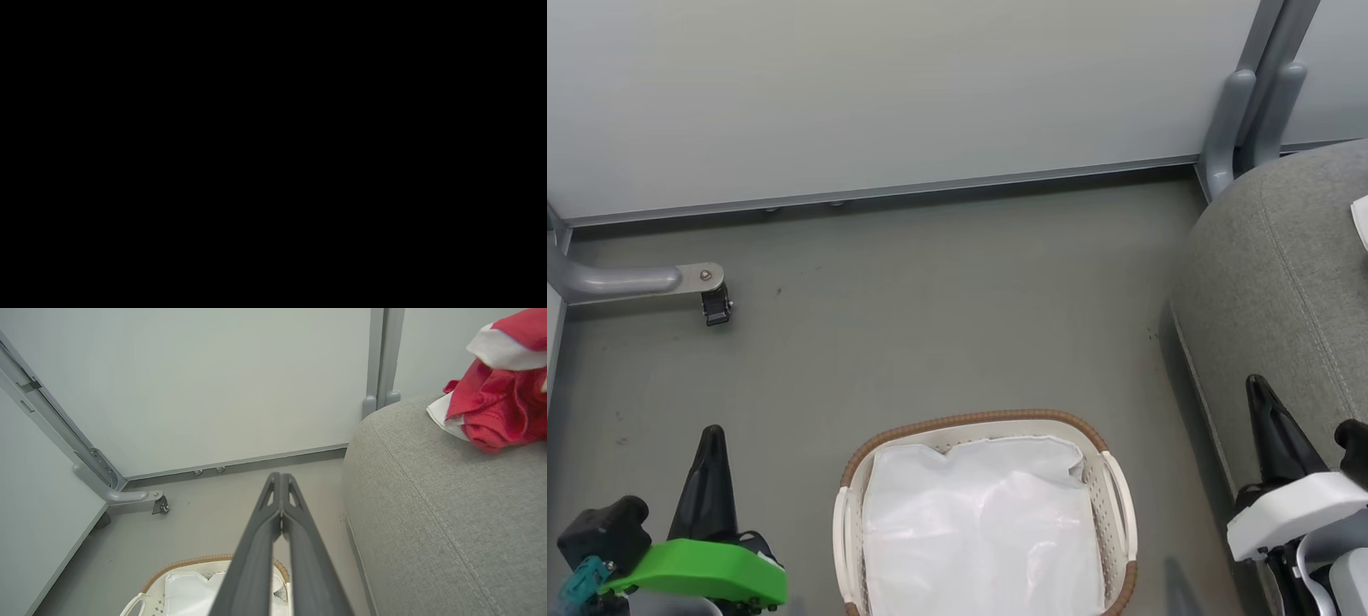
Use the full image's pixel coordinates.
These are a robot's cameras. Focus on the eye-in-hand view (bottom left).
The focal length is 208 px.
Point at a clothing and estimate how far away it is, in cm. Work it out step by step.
Location: (496, 411)
Opposite edges: (486, 325), (486, 452)
Size in pixels = 452 - 325 = 127 px
True size ≈ 12.9 cm
Distance from the camera = focal length × true size / size in pixels = 208 × 12.9 / 127 = 21.1 cm
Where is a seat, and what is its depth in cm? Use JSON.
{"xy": [448, 501], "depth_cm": 21.0}
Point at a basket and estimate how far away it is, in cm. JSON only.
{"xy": [192, 561], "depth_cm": 44.5}
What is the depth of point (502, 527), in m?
0.170
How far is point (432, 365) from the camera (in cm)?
56.2
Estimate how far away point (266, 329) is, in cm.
52.2
